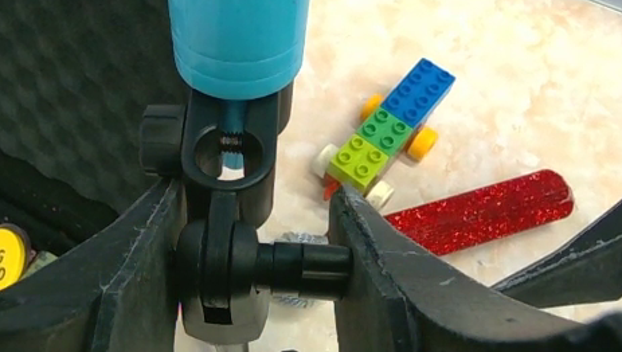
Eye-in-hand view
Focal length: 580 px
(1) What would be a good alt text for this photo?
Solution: Black gripper hardware above a pale mottled surface, with a colourful toy-brick car and a glittery red object nearby.
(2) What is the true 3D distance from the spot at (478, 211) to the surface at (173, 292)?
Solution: 15.2 inches
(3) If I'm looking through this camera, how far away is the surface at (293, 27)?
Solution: 4.7 inches
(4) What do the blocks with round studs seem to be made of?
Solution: They seem to be made of plastic.
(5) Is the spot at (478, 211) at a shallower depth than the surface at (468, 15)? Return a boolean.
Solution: true
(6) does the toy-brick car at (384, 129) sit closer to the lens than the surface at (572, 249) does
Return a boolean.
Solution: false
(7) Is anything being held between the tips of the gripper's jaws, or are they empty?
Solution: It's hard to tell, because the black hardware in the foreground hides much of the space between the jaws.
